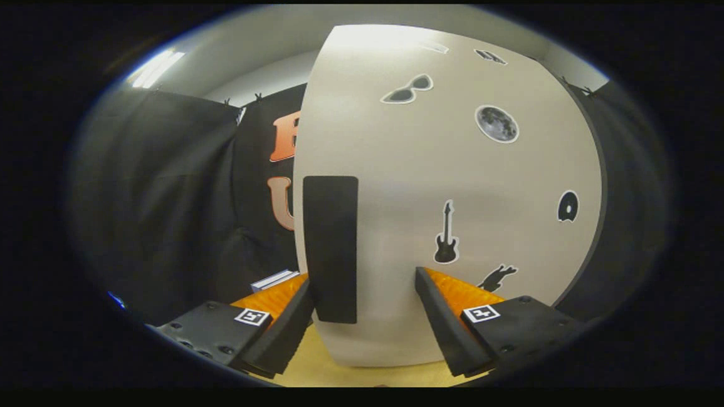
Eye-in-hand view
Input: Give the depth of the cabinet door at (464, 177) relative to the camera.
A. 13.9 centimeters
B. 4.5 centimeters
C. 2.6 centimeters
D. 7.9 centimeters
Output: A
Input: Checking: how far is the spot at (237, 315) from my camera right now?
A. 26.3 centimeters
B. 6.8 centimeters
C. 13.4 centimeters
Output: B
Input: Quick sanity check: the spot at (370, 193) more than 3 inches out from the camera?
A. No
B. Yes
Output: B
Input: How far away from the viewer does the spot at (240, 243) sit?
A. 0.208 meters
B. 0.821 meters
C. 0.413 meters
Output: B
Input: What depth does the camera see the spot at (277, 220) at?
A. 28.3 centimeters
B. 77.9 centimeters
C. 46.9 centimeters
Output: B
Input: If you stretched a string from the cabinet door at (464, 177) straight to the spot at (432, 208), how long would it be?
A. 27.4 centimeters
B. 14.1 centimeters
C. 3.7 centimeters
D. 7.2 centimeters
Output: C
